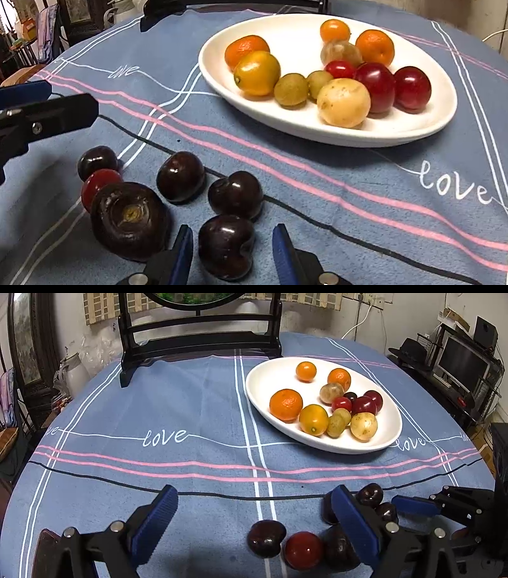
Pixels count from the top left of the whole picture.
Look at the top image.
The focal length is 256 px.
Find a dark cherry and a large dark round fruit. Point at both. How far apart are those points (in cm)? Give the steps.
Dark cherry: pixel (227, 247), depth ~ 11.3 cm
Large dark round fruit: pixel (131, 221), depth ~ 12.9 cm
Difference across the image ~ 5.3 cm
Depth difference = 12.9 - 11.3 = 1.6 cm
Straight-line distance = sqrt(difference across the image**2 + depth difference**2) = sqrt(5.3**2 + 1.6**2) = 5.5 cm
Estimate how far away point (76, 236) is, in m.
0.148
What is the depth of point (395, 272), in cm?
10.9
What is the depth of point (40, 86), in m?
0.159
